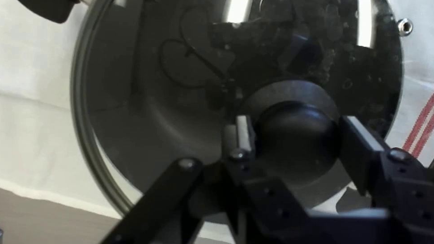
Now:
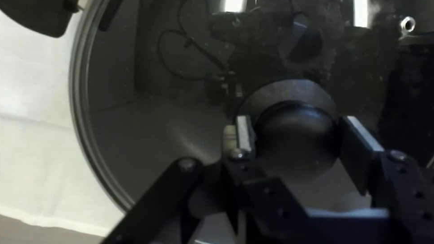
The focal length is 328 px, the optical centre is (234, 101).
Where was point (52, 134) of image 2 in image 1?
[46, 113]
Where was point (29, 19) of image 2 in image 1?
[38, 6]
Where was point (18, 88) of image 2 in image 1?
[18, 70]
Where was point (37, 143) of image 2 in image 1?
[32, 121]
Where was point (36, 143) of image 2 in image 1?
[31, 121]
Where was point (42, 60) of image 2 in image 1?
[42, 45]
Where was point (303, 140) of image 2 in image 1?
moved
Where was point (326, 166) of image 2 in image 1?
moved
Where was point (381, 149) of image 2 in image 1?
on the gripper
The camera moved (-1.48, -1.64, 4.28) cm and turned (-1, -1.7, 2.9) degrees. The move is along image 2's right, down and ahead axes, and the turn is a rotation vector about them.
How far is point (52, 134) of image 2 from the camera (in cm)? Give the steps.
In image 1: (46, 113)
Lens distortion: small
Corrected for the turn = (46, 113) rotated by (1, 1.7, -2.9) degrees = (60, 116)
Parallax in y = 116 - 134 = -18 px
Pixels from centre = 116 - 101 = 15 px
Depth = (focal length * move down - pixels from centre * move ahead) / parallax = (328 * (-1.64) - 15 * 4.28) / (-18) = (-537.92 - 64.2) / (-18) = -602.12 / (-18) = 33.5 cm
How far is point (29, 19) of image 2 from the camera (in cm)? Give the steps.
In image 1: (38, 6)
Lens distortion: small
Corrected for the turn = (38, 6) rotated by (1, 1.7, -2.9) degrees = (45, 11)
Parallax in x = 45 - 29 = 16 px
Pixels from centre = 45 - 234 = -189 px
Depth = (focal length * move right - pixels from centre * move ahead) / parallax = (328 * (-1.48) - (-189) * 4.28) / 16 = (-485.44 - (-808.92)) / 16 = 323.48 / 16 = 20.2 cm
